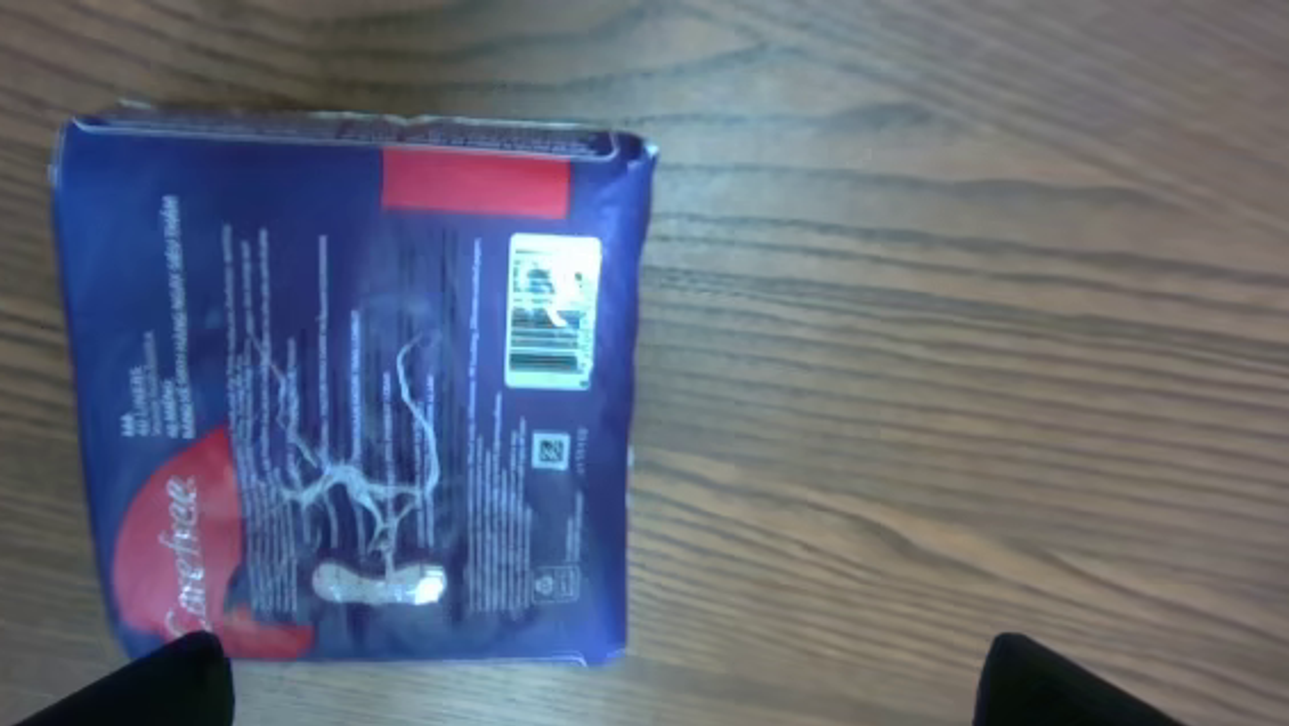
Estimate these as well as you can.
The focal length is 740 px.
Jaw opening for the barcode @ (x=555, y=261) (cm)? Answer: 1.8
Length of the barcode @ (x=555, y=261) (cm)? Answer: 3.2
